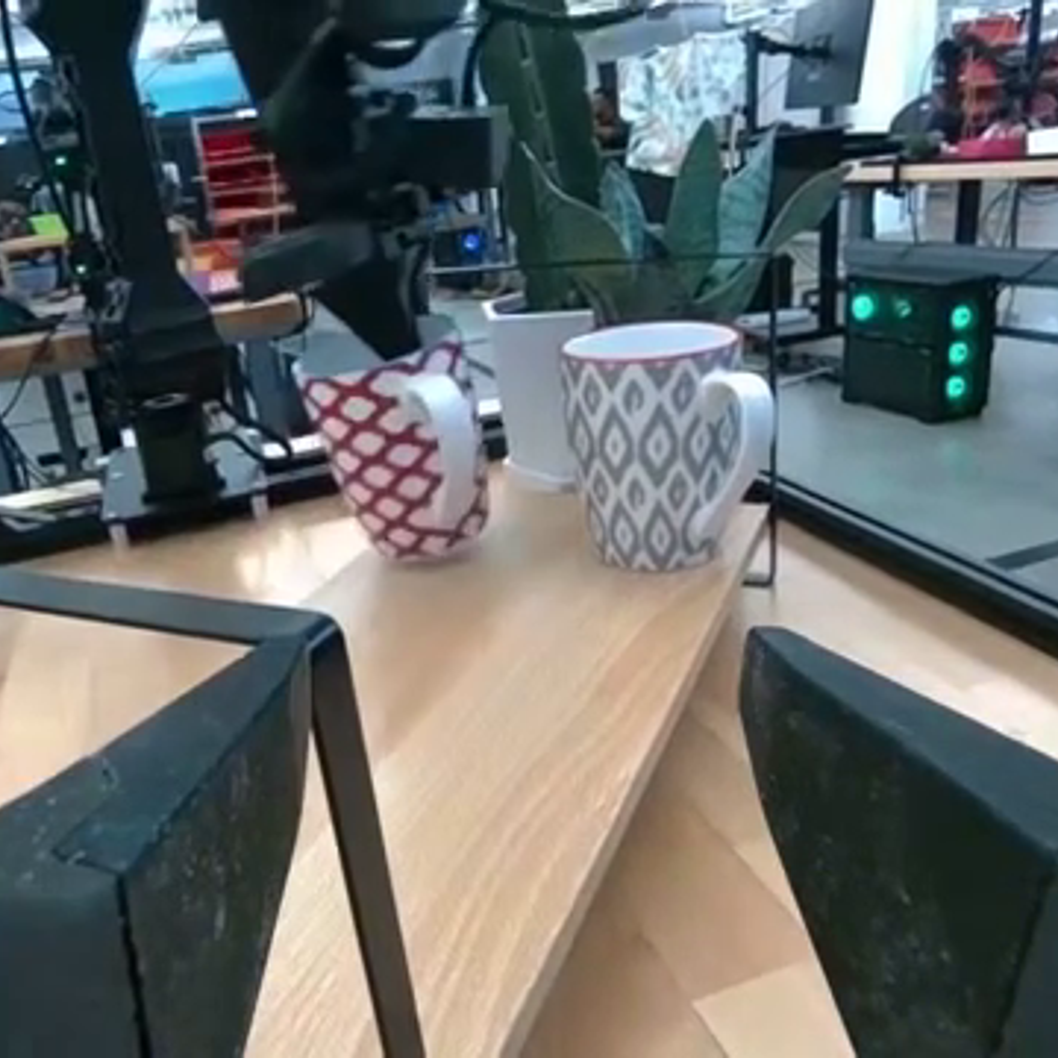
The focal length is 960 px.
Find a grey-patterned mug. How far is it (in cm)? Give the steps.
Location: (659, 442)
Edges: (670, 324), (670, 568)
Apparent size = 568 - 324 = 244 px
Physical size ≈ 11.5 cm
Depth = focal length * physical size / apparent size = 960 * 11.5 / 244 = 45.2 cm
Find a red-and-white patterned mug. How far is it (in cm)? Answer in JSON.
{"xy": [407, 456], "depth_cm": 47.4}
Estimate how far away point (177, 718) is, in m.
0.08
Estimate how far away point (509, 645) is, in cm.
39.9
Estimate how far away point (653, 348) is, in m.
0.44
